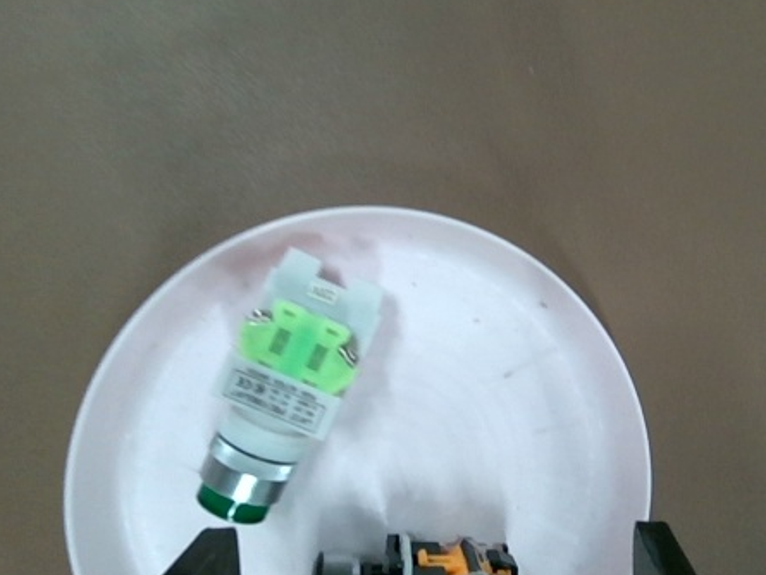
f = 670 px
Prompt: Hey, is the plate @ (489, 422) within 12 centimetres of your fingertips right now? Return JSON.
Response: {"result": true}

